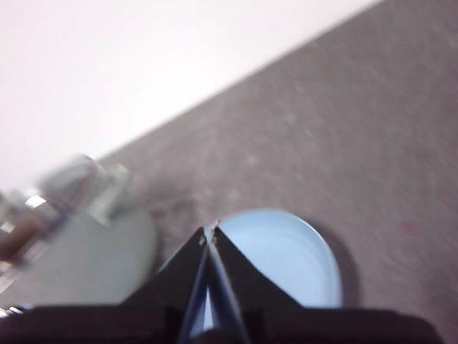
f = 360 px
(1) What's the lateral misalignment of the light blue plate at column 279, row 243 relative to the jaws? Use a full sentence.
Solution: The side offset from the fingertips to the light blue plate at column 279, row 243 works out to 6.7 cm right.
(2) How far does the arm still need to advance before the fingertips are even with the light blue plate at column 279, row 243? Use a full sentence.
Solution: Depth-wise, along the approach, the light blue plate at column 279, row 243 lies in front of the fingers by 17.6 cm.
